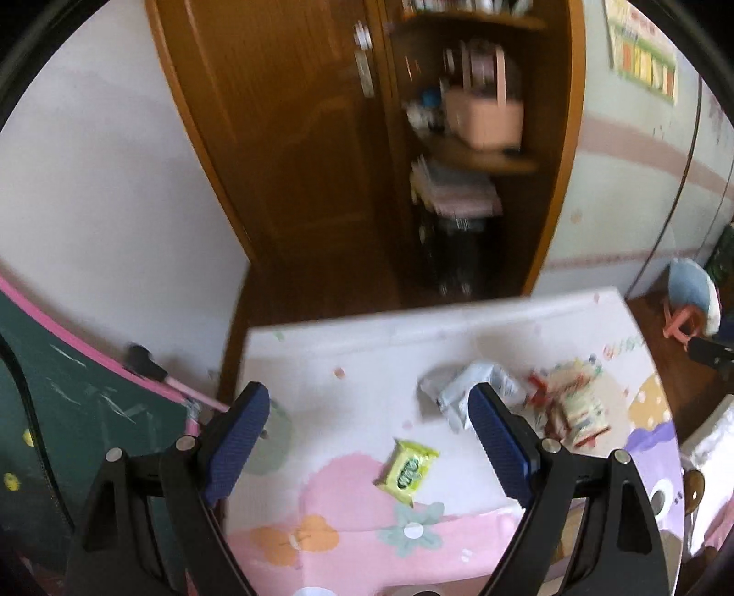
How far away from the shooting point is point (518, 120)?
0.574 metres

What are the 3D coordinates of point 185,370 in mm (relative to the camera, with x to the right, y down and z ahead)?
(-670, 220, 886)

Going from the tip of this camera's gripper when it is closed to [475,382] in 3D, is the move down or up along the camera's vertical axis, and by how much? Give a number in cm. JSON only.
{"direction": "down", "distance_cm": 3.8}

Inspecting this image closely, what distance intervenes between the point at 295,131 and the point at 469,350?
44.56 inches

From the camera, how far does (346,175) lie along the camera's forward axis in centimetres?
119.9

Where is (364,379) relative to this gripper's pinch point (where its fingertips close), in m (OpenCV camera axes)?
(0.000, 0.054, 0.231)

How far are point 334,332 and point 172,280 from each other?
822mm

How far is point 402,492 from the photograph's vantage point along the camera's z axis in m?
0.255

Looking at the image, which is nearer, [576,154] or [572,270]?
[576,154]

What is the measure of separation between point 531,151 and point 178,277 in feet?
4.176

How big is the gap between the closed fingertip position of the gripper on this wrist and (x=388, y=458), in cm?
21.4

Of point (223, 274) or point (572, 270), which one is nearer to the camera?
point (572, 270)

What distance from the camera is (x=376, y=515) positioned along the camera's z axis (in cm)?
25.3

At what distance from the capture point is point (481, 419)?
95 mm

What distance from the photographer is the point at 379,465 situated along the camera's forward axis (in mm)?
290

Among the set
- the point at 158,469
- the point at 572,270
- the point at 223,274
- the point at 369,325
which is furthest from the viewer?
the point at 223,274

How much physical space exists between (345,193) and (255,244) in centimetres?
58.7

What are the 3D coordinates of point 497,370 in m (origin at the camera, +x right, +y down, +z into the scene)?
(0.140, 0.062, 0.270)

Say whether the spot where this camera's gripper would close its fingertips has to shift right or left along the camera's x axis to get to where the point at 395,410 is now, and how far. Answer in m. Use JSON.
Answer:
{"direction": "right", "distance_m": 0.038}

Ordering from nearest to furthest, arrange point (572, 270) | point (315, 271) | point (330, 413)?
point (330, 413)
point (572, 270)
point (315, 271)

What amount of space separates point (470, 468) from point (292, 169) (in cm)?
129.4

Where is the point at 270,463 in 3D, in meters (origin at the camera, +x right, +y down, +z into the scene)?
(-0.119, 0.192, 0.305)

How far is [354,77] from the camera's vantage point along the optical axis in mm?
826

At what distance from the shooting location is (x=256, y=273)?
1513mm

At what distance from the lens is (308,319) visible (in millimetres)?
1272

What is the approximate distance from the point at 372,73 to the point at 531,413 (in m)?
1.193
